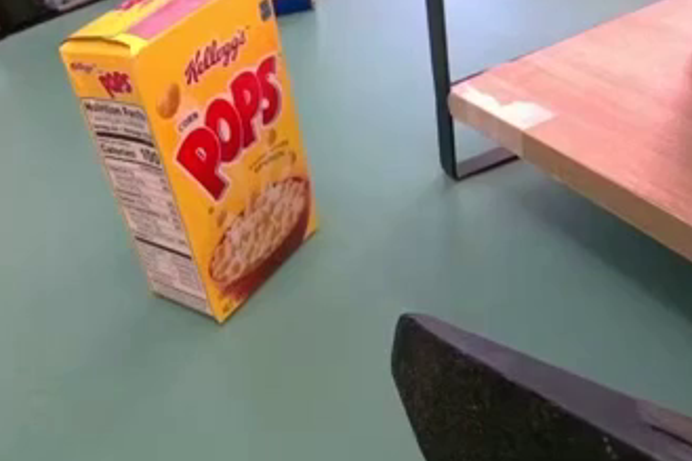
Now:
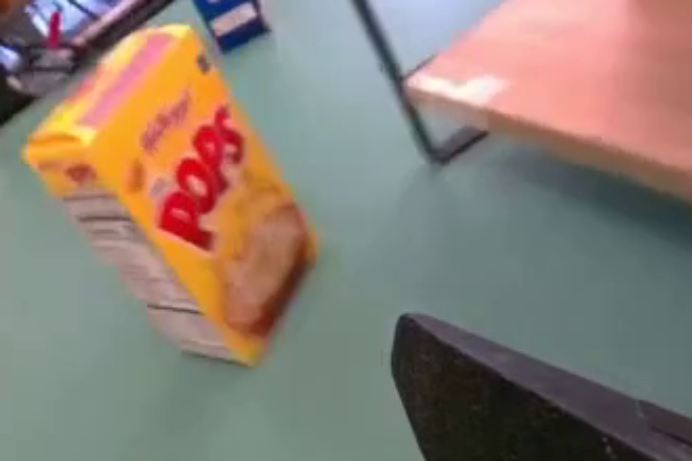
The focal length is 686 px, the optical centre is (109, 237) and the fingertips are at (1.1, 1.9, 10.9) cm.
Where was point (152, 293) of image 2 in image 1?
[146, 226]
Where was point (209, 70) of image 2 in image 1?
[268, 18]
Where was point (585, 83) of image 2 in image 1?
[632, 133]
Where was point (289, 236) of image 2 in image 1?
[292, 208]
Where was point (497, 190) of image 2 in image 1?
[508, 219]
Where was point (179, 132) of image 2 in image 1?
[223, 72]
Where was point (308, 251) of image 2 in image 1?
[305, 227]
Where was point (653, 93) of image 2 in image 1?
out of view
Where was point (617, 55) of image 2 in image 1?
[669, 115]
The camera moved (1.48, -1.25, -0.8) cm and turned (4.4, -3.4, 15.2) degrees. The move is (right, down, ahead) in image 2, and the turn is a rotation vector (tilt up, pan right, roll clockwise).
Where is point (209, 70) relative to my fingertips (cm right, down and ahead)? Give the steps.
In image 1: (268, 18)
Lens distortion: small
With the camera's turn undone = (268, 18) rotated by (-4.4, 3.4, -15.2) degrees = (251, 33)
Disparity in x = 251 - 209 = 42 px
Pixels from centre = 251 - 109 = 142 px
Depth = (focal length · move right - pixels from centre · move ahead) / disparity = (686 · 1.48 - 142 · (-0.8)) / 42 = (1015.28 - (-113.6)) / 42 = 1128.88 / 42 = 26.9 cm
Right of the camera = (x - centre x) · depth / focal length = (209 - 109) · 26.9 / 686 = 3.9 cm
Down from the camera = (y - centre y) · depth / focal length = (70 - 237) · 26.9 / 686 = -6.5 cm
From the fingertips = (right, down, depth) - fingertips = (3.9, -6.5, 26.9) - (1.1, 1.9, 10.9) = (2.8, -8.4, 16.0) cm
Between the fingers? no
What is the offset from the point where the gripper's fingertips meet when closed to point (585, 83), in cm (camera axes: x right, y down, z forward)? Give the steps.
In image 1: (632, 133)
Lens distortion: small
With the camera's turn undone = (632, 133) rotated by (-4.4, 3.4, -15.2) degrees = (649, 40)
Disparity in x = 649 - 585 = 64 px
Pixels from centre = 649 - 109 = 540 px
Depth = (focal length · move right - pixels from centre · move ahead) / disparity = (686 · 1.48 - 540 · (-0.8)) / 64 = (1015.28 - (-432)) / 64 = 1447.28 / 64 = 22.6 cm
Right of the camera ≈ 15.9 cm
Down from the camera ≈ -5.2 cm
From the fingertips = (right, down, depth) - fingertips = (15.9, -5.2, 22.6) - (1.1, 1.9, 10.9) = (14.8, -7.1, 11.7) cm
Between the fingers? no
